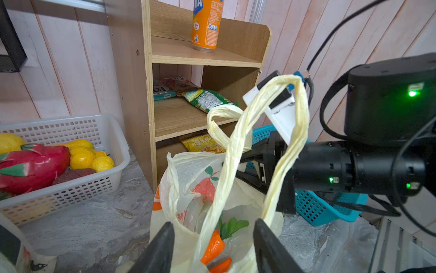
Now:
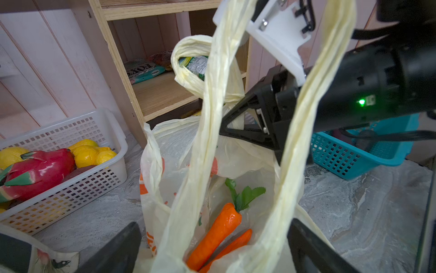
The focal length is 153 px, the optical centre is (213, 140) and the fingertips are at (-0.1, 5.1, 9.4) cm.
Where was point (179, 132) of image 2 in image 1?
[191, 162]
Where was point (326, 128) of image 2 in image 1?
[308, 189]
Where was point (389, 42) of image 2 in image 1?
[349, 147]
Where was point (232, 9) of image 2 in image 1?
[257, 101]
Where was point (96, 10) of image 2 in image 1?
[147, 54]
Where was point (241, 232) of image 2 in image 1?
[221, 260]
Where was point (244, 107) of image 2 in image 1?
[250, 158]
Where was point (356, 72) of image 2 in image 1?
[329, 159]
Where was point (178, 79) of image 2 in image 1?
[209, 131]
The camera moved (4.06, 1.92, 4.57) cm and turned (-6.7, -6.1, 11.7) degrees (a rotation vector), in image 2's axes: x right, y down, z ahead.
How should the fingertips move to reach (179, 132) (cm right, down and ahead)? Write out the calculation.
Same point in image 1: (191, 162)
Lens distortion: small
Without the rotation = (191, 162) rotated by (6.7, 6.1, -11.7) degrees = (210, 146)
Parallax in x = 210 − 179 = 31 px
Pixels from centre = 210 − 213 = -3 px
Depth = (focal length × move right − pixels from centre × move ahead) ÷ parallax = (153 × 4.06 − (-3) × 4.57) ÷ 31 = (621.18 − (-13.71)) ÷ 31 = 634.89 ÷ 31 = 20.5 cm
Right of the camera = (x − centre x) × depth ÷ focal length = (179 − 213) × 20.5 ÷ 153 = -4.6 cm
Down from the camera = (y − centre y) × depth ÷ focal length = (132 − 140) × 20.5 ÷ 153 = -1.1 cm
Offset = (right, down, depth) − fingertips = (-4.6, -1.1, 20.5) − (-0.1, 5.1, 9.4) = (-4.5, -6.2, 11.1) cm
If I closed now, would that point be between the fingertips? no
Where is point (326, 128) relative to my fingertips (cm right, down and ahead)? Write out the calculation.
Same point in image 1: (308, 189)
Lens distortion: small, but non-square pixels can throw off triangulation
Depth by eye ≈ 13.1 cm
Right of the camera = (x − centre x) × depth ÷ focal length = (326 − 213) × 13.1 ÷ 153 = 9.7 cm
Down from the camera = (y − centre y) × depth ÷ focal length = (128 − 140) × 13.1 ÷ 153 = -1.0 cm
Offset = (right, down, depth) − fingertips = (9.7, -1.0, 13.1) − (-0.1, 5.1, 9.4) = (9.8, -6.1, 3.7) cm
If I closed now, would that point be between the fingertips? no
